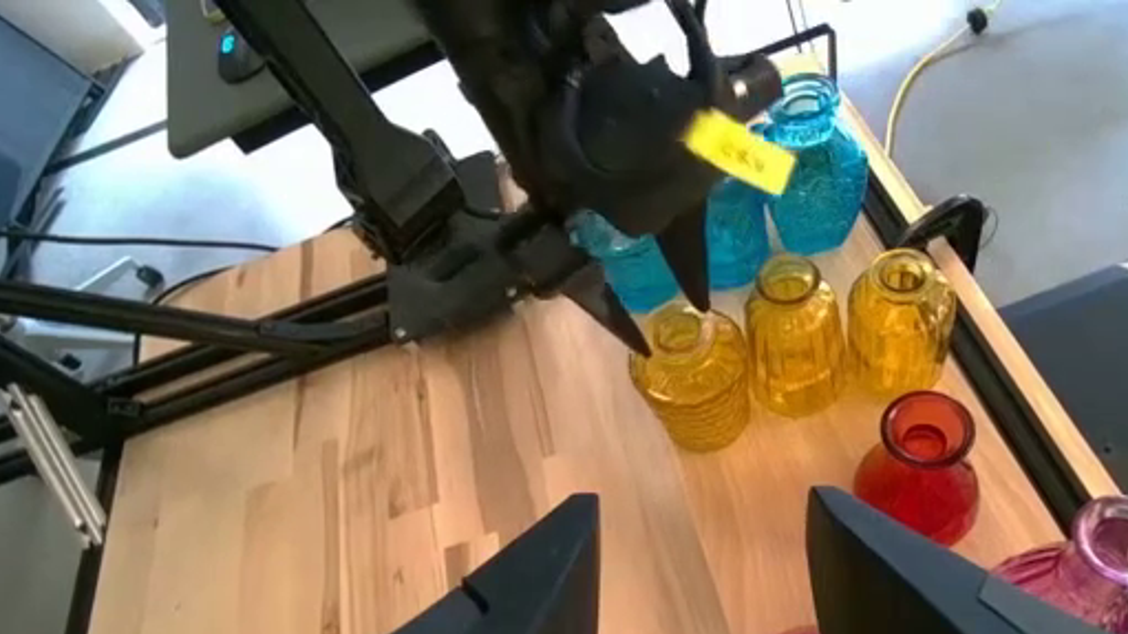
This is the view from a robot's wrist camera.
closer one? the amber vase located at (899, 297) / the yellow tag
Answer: the yellow tag
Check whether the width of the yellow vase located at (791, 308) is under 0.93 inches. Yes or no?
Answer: no
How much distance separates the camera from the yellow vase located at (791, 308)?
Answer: approximately 15.8 inches
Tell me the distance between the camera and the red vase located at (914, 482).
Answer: approximately 14.5 inches
